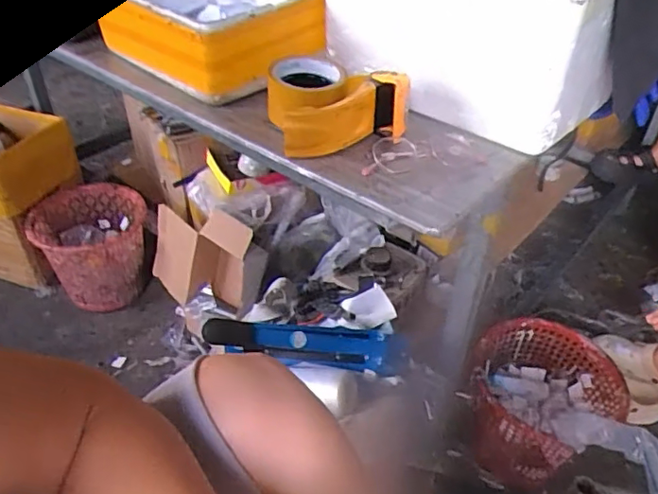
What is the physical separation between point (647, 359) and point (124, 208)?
1.339 metres

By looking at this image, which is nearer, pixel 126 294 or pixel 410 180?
pixel 410 180

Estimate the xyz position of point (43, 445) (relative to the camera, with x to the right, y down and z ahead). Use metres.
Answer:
(-0.167, 0.116, 0.327)

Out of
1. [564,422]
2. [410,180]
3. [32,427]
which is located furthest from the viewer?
[564,422]

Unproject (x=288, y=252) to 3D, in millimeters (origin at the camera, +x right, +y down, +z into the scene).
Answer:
(-96, 12, 1336)

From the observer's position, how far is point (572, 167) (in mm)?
1781

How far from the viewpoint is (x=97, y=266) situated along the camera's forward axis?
4.490ft

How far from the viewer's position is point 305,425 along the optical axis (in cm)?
40.1

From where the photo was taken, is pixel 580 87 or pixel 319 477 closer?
pixel 319 477

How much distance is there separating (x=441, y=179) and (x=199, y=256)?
83.0 cm

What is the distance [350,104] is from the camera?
0.608m

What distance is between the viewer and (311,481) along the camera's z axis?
0.389 m

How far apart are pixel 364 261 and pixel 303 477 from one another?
0.885 metres

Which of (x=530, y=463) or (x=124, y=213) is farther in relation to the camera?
(x=124, y=213)

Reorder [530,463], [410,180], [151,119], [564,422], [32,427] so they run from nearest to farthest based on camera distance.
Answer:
[32,427] < [410,180] < [564,422] < [530,463] < [151,119]

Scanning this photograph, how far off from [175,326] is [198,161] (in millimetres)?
417

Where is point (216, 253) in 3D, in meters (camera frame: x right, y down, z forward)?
(-0.250, 0.014, 1.251)

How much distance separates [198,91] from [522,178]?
122.5 centimetres

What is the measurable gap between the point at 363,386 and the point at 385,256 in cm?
43.2

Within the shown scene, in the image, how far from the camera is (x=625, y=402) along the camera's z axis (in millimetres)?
1061

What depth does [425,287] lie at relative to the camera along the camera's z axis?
129.8 cm

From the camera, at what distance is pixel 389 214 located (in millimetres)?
565

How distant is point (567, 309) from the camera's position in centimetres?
150.5
